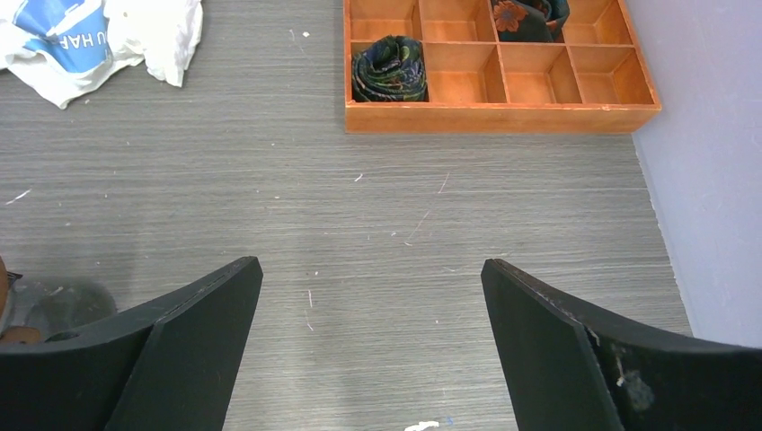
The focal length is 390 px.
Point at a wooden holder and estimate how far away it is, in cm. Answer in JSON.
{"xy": [570, 85], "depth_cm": 44.1}
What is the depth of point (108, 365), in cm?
6.6
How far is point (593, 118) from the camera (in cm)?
43.1
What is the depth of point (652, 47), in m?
0.45
